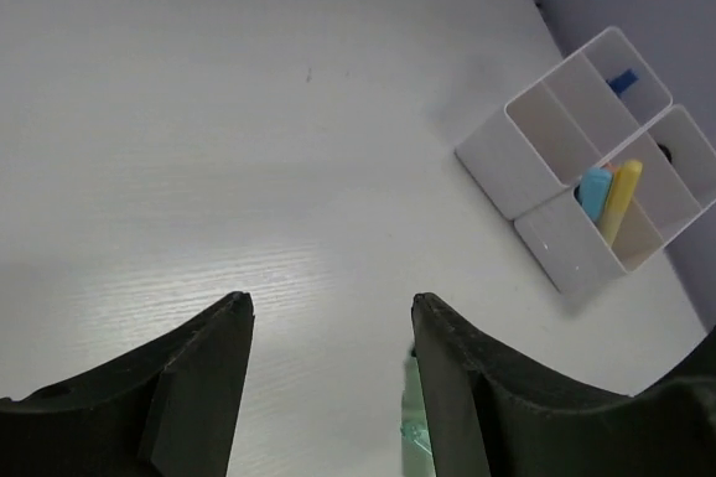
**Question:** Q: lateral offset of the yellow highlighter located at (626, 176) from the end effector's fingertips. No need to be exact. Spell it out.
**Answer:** twenty-three centimetres right

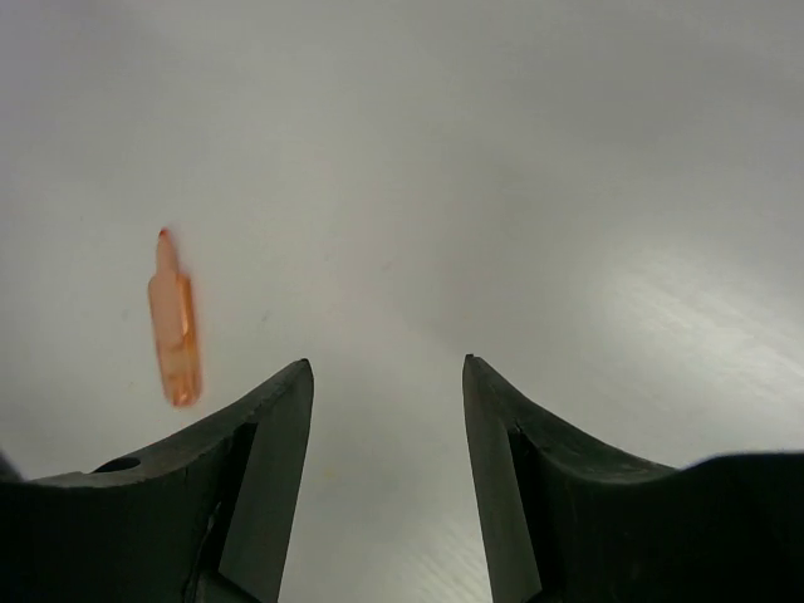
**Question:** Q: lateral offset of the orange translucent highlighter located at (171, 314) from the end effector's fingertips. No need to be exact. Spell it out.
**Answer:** fourteen centimetres left

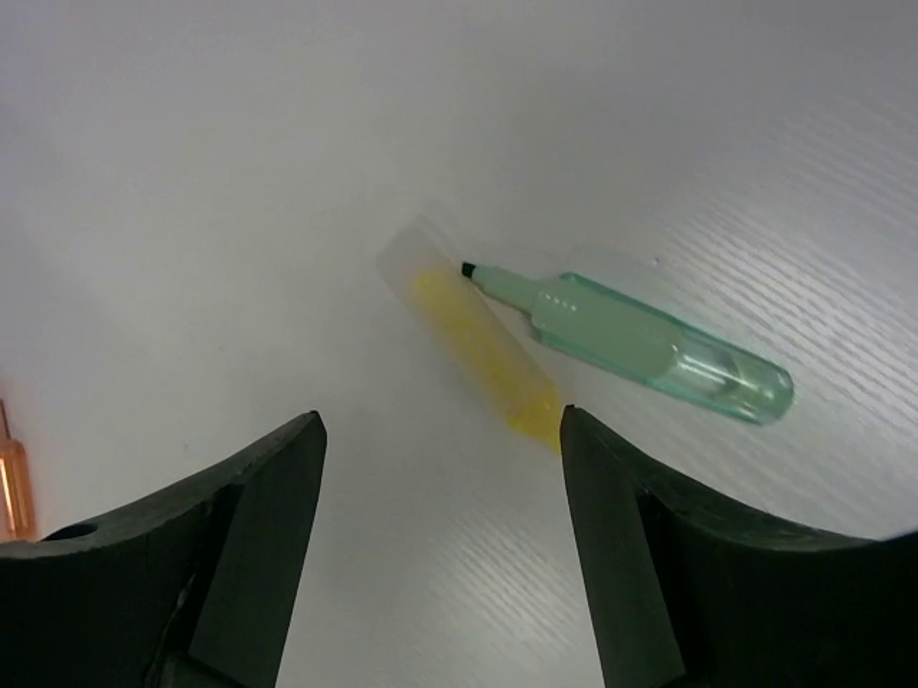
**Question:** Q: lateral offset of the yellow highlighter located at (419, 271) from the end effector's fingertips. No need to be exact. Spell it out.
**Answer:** one centimetre left

